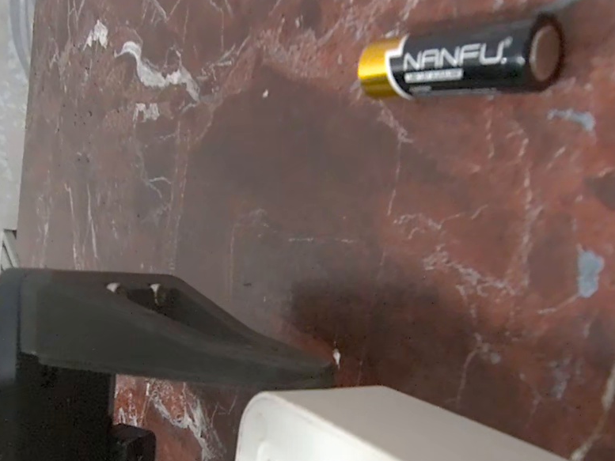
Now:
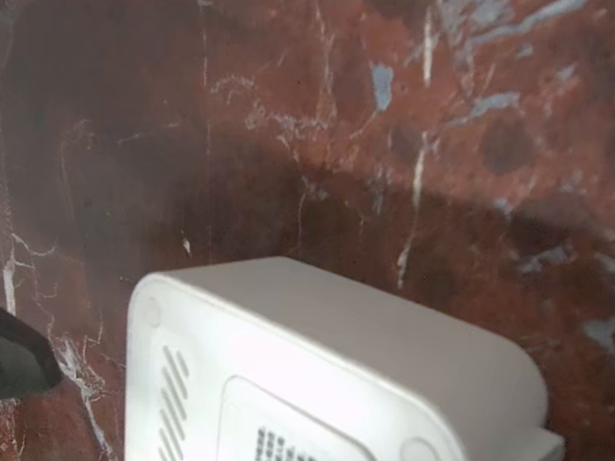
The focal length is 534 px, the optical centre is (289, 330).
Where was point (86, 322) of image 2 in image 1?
[221, 390]
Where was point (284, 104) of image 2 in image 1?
[470, 257]
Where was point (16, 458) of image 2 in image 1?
out of view
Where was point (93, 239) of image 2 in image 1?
[244, 318]
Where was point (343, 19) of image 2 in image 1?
[554, 194]
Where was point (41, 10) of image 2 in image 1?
[243, 104]
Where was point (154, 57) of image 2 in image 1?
[342, 174]
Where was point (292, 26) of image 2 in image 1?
[494, 186]
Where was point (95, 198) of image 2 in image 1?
[255, 281]
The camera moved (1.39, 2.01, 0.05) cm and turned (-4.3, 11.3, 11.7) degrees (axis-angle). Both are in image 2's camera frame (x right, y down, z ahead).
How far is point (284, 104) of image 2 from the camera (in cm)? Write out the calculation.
Same point in image 1: (470, 257)
Lens distortion: small, but non-square pixels can throw off triangulation
Depth by eye ≈ 13.3 cm
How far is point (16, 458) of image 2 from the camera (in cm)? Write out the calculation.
Same point in image 1: out of view, so can't triangulate
Depth by eye ≈ 30.1 cm
